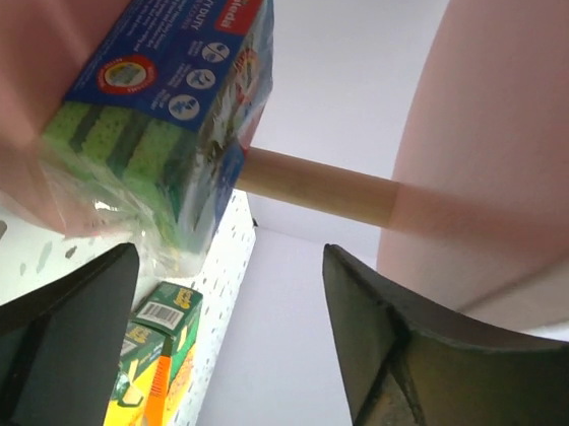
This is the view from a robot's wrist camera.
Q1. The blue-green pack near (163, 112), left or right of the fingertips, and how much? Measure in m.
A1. left by 0.024

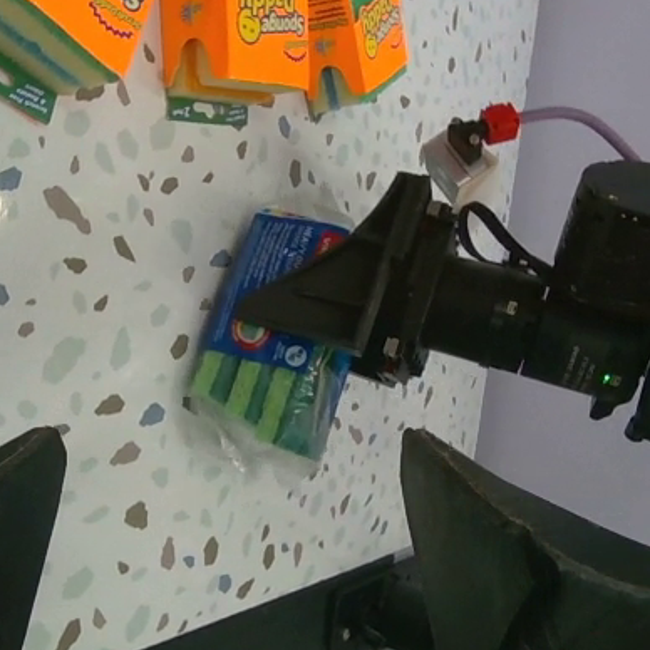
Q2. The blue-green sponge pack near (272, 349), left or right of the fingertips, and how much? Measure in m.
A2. right by 0.013

